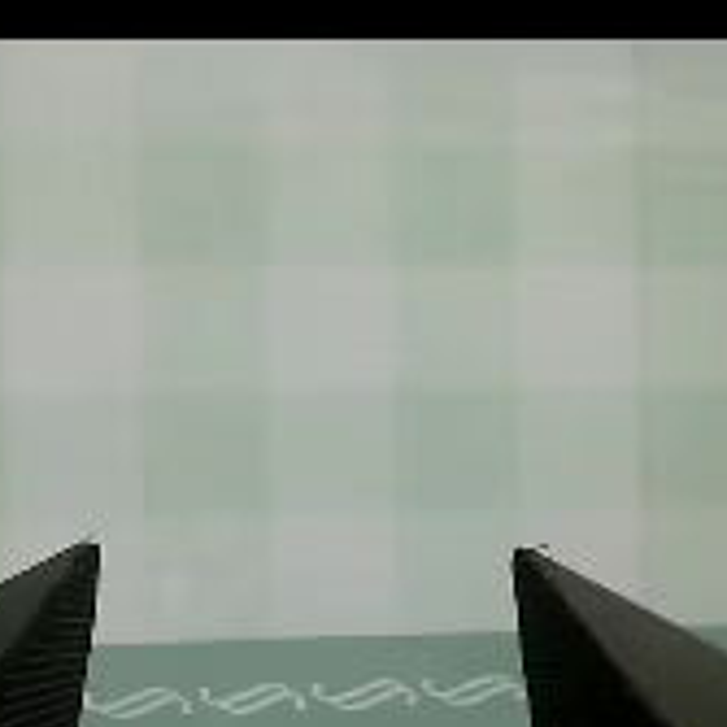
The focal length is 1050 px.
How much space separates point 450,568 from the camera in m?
0.324

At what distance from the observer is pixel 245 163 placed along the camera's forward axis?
1.048 feet

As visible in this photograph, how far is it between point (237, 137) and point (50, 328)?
8.1cm

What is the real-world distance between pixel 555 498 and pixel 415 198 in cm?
10.3

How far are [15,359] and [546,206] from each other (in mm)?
169

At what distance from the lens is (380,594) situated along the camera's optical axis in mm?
321

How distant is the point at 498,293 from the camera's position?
329mm

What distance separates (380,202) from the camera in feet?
1.065

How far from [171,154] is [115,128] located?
1.8 centimetres

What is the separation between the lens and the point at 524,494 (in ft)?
1.077

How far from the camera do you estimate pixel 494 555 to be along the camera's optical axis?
326 mm

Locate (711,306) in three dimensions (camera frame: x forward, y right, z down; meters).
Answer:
(0.338, 0.110, -0.018)

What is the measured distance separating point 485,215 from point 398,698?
0.501 ft

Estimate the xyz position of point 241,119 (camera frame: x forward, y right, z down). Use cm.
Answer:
(32.0, -3.7, -7.4)

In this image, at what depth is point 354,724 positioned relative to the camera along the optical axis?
0.318 m

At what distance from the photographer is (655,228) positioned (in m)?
0.336

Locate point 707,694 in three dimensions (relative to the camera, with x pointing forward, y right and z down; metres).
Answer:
(0.083, 0.027, 0.026)

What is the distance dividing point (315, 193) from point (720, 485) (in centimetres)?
15.8
